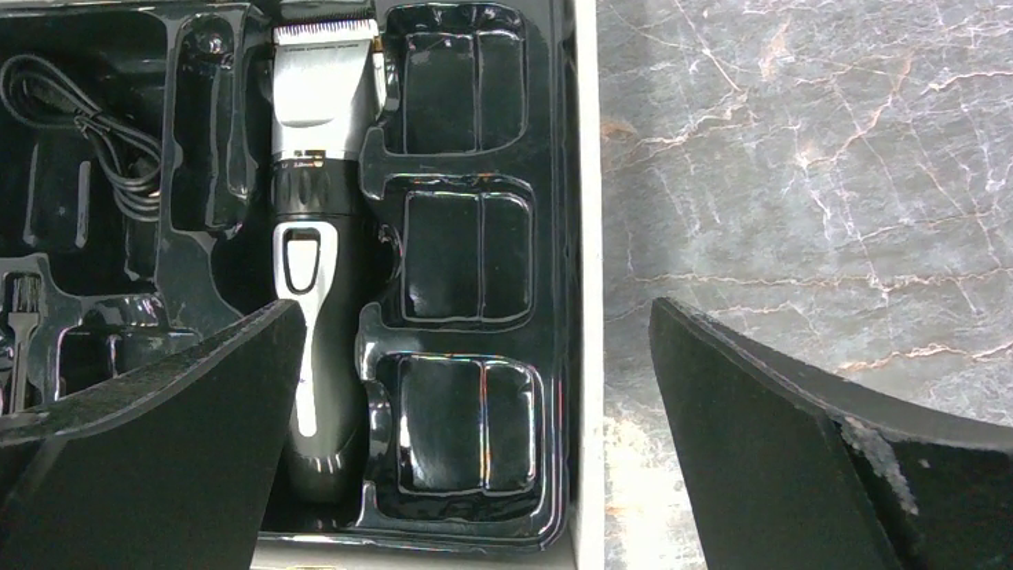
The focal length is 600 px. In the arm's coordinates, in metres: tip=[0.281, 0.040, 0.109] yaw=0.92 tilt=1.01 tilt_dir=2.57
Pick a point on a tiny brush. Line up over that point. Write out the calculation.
Tiny brush: at (21, 315)
Spot straight below the gripper: (498, 311)
Error right in the image ~ -0.177 m
Error up in the image ~ -0.002 m
Image right, in the arm's axes = (cos(yaw), sin(yaw)) = (cos(0.92), sin(0.92)) = (0.606, 0.796)
Image up, in the arm's axes = (-sin(yaw), cos(yaw)) = (-0.796, 0.606)
Move = error right * image right + error up * image up = -0.177 * (0.606, 0.796) + (-0.002) * (-0.796, 0.606) = (-0.106, -0.142) m
Goal = tip + move = (0.281, 0.040) + (-0.106, -0.142) = (0.175, -0.102) m
Distance to move = sqrt((-0.106)**2 + (-0.142)**2) = 0.177 m
Already lined up (within 0.02 m)? 0.177 >= 0.02, so no
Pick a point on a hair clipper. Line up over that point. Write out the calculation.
Hair clipper: at (314, 254)
Spot straight below the gripper: (498, 311)
Error right in the image ~ -0.064 m
Error up in the image ~ 0.020 m
Image right, in the arm's axes = (cos(yaw), sin(yaw)) = (cos(0.92), sin(0.92)) = (0.606, 0.796)
Image up, in the arm's axes = (-sin(yaw), cos(yaw)) = (-0.796, 0.606)
Move = error right * image right + error up * image up = -0.064 * (0.606, 0.796) + 0.020 * (-0.796, 0.606) = (-0.055, -0.039) m
Goal = tip + move = (0.281, 0.040) + (-0.055, -0.039) = (0.226, 0.001) m
Distance to move = sqrt((-0.055)**2 + (-0.039)**2) = 0.067 m
Already lined up (within 0.02 m)? 0.067 >= 0.02, so no
